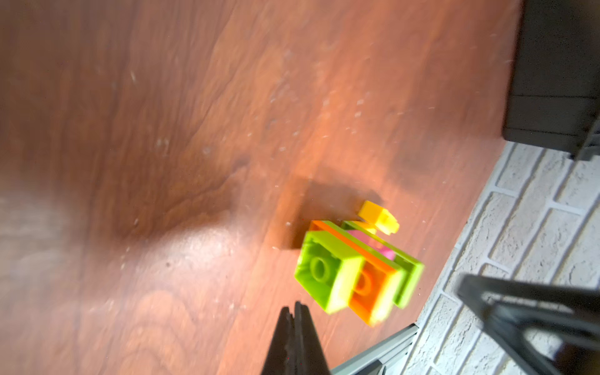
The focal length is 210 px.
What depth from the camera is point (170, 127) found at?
0.086m

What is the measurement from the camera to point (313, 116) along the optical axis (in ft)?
0.409

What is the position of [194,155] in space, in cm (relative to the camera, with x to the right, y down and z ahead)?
(-4.5, -1.6, 9.4)

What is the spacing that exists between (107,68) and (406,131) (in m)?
0.203

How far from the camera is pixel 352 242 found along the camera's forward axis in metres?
0.133

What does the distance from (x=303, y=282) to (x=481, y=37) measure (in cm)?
29.0

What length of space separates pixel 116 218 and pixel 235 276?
0.226ft

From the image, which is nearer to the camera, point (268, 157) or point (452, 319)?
point (268, 157)

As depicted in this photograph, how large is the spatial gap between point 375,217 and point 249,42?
0.147 metres

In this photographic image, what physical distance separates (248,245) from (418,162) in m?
0.198

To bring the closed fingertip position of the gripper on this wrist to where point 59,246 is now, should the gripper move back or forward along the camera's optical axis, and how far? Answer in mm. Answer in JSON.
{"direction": "back", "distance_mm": 18}

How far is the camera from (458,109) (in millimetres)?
244

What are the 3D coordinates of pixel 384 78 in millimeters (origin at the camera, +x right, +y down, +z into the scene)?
(64, -77, 150)

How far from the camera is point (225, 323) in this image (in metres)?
0.137

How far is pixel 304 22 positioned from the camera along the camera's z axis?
0.103m

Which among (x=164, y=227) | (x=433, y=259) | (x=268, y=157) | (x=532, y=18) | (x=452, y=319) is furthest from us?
(x=452, y=319)

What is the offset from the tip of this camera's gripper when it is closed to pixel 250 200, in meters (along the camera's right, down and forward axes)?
(-0.025, -0.047, 0.023)

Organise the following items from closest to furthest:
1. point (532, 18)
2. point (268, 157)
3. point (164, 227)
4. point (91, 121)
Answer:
1. point (91, 121)
2. point (164, 227)
3. point (268, 157)
4. point (532, 18)

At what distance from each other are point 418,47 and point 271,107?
13.6 centimetres

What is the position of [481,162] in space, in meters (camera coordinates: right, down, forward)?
(0.340, -0.054, 0.383)

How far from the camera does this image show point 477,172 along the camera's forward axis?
0.390 metres

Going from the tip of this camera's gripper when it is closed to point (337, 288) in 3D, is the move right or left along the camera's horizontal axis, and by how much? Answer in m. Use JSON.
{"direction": "right", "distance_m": 0.023}

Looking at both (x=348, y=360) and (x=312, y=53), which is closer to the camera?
(x=312, y=53)

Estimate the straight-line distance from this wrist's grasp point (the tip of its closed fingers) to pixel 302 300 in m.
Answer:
0.091

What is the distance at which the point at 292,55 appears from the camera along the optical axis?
105mm

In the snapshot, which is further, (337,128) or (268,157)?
(337,128)

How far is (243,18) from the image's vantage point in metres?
0.088
